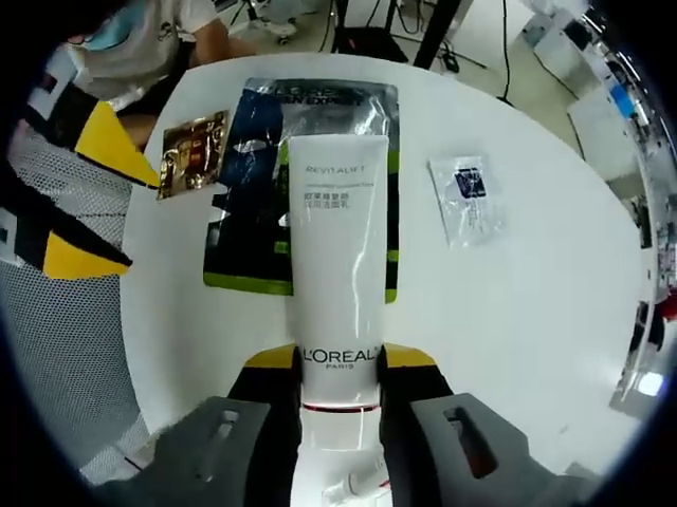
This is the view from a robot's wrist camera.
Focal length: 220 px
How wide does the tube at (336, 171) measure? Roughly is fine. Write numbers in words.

two inches

